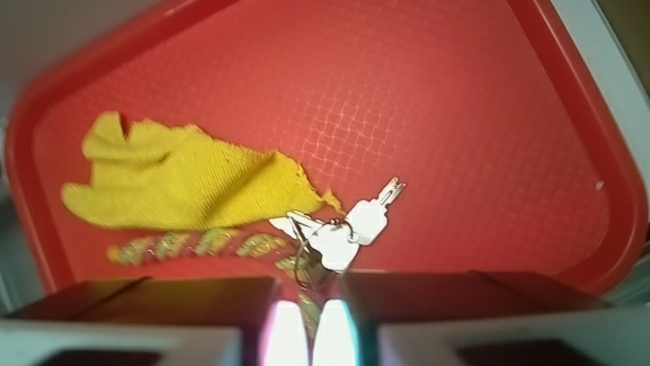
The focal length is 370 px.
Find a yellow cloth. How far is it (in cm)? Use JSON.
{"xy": [175, 179], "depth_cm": 23.7}
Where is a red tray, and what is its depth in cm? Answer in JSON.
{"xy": [390, 42], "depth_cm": 25.1}
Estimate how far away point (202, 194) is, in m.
0.236
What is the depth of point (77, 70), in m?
0.276
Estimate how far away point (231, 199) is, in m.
0.252
